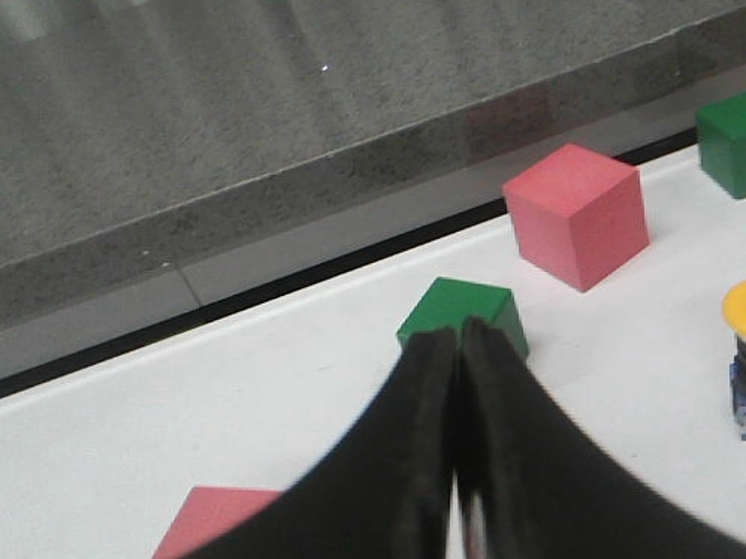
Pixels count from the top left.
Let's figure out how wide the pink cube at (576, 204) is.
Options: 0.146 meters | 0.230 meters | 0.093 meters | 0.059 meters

0.093 meters

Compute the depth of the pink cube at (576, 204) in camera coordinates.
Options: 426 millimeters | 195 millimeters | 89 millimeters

426 millimeters

